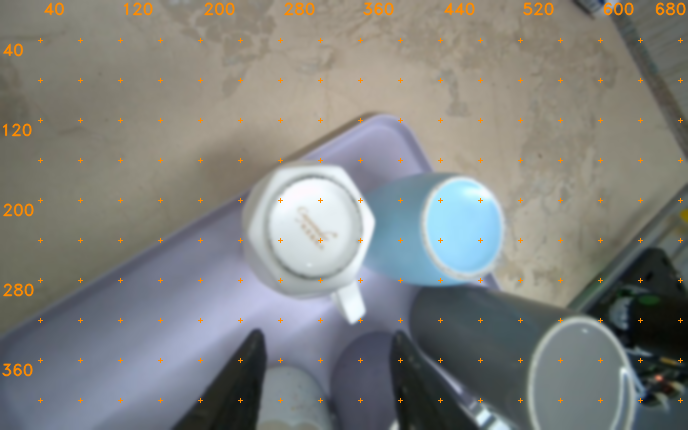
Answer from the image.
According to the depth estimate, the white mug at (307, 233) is 11.6cm from the camera.
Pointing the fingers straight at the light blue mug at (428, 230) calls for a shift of 5.6cm to the right and 1.7cm up.
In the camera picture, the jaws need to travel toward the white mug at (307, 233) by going up.
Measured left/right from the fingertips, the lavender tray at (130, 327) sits 15.4cm to the left.
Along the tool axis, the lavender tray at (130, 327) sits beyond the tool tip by 7.0cm.
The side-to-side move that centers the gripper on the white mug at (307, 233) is 1.0cm to the left.
